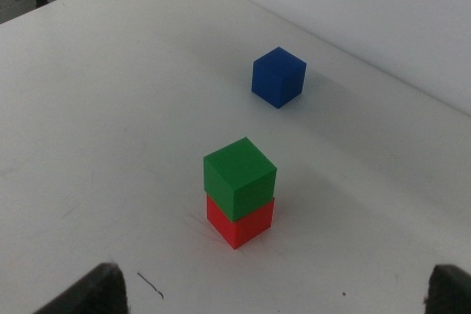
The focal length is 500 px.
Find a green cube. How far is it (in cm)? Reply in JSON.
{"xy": [240, 173], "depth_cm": 45.4}
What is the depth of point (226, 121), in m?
0.645
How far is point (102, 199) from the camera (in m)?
0.546
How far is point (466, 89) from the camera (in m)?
0.677
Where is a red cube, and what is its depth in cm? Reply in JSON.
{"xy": [240, 224], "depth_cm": 48.8}
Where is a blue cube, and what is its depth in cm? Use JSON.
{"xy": [278, 77], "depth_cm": 63.6}
